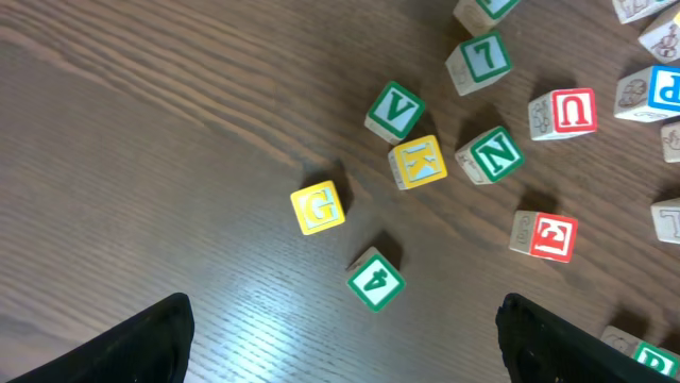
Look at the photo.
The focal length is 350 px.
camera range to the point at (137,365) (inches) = 2.9
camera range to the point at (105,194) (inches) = 10.3
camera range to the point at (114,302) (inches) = 10.3
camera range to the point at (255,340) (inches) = 10.3
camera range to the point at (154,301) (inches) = 10.3
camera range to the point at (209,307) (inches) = 10.3
